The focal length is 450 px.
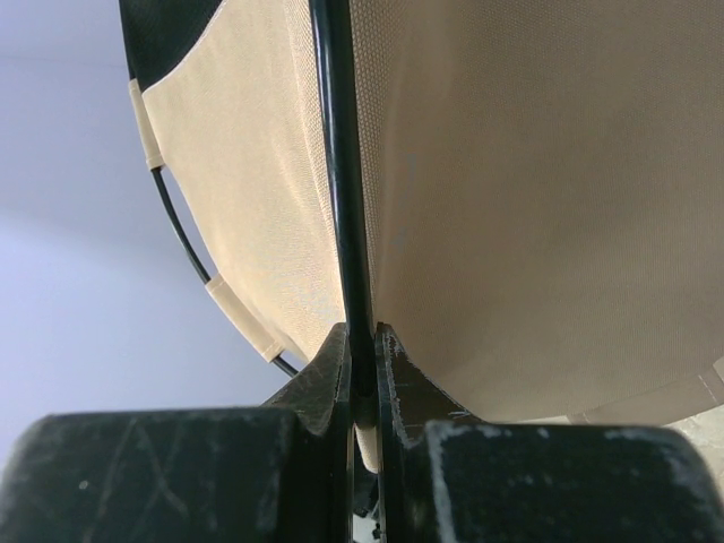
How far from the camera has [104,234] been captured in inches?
30.88

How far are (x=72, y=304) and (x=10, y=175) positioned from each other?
0.23m

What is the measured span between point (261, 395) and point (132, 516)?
0.92m

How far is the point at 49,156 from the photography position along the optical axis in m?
0.75

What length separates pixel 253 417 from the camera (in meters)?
0.04

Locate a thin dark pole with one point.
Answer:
[337,170]

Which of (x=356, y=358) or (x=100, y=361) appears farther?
(x=100, y=361)

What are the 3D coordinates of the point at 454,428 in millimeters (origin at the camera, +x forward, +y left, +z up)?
(33, -6, -11)

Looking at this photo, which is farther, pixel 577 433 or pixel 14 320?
pixel 14 320

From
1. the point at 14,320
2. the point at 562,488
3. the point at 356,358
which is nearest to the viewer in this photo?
the point at 562,488

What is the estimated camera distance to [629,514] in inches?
1.15

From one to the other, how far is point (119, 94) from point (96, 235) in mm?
258

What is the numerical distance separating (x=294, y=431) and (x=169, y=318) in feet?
2.87

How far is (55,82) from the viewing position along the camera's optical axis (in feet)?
2.46

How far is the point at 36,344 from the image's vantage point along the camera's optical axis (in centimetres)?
74.6

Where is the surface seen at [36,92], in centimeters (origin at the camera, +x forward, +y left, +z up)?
(73.9, 56.2, 31.3)

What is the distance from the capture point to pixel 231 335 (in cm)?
87.8

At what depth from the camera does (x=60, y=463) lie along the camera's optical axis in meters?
0.03
